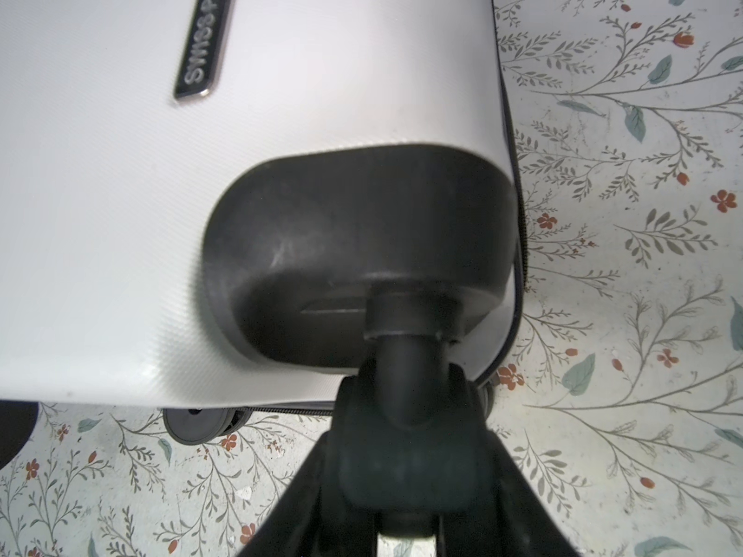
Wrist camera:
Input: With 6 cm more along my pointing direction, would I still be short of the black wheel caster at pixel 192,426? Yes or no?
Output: yes
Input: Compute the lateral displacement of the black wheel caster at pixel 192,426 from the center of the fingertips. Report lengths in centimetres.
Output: left: 17.5 cm
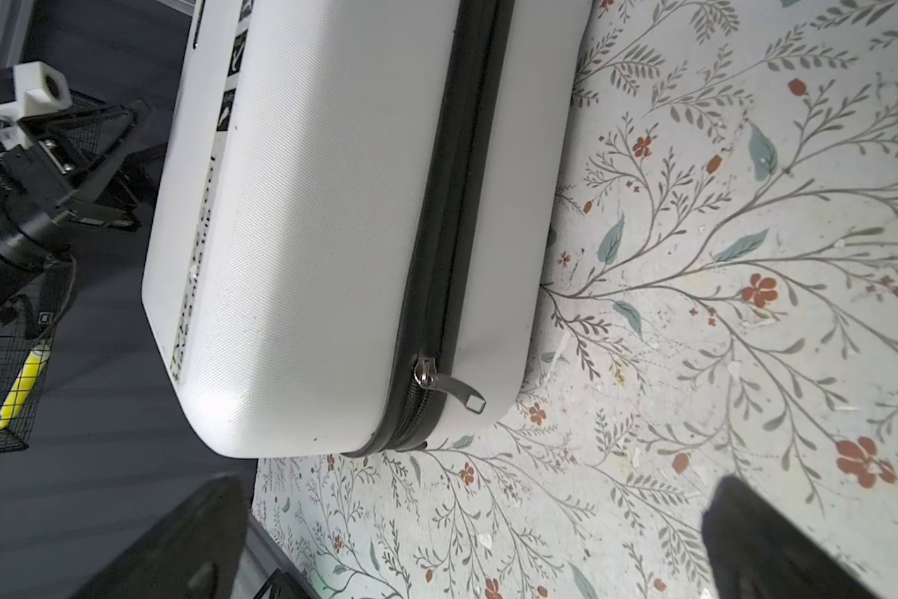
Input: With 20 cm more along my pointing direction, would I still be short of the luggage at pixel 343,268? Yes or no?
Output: no
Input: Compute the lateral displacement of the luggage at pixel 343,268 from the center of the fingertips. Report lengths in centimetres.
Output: left: 5.9 cm
